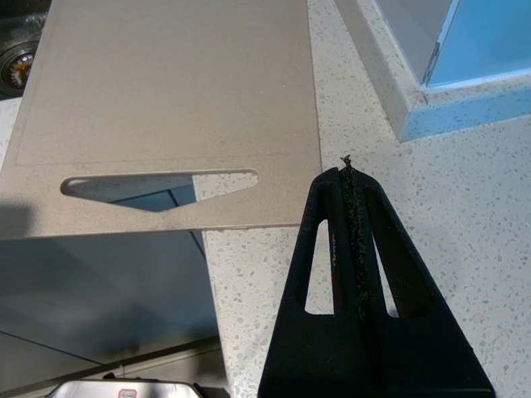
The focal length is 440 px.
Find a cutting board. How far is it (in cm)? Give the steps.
Location: (171, 84)
Endpoints: (23, 97), (313, 84)
Span in pixels = sqrt((313 - 23)^2 + (97 - 84)^2) = 290 px
Real span ≈ 25.5 cm
Distance = focal length * real span / span in pixels = 440 * 25.5 / 290 = 38.7 cm
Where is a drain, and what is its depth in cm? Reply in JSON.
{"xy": [13, 62], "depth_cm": 70.3}
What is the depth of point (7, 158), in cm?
34.9
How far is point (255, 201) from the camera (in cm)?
33.6
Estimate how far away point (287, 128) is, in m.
0.369
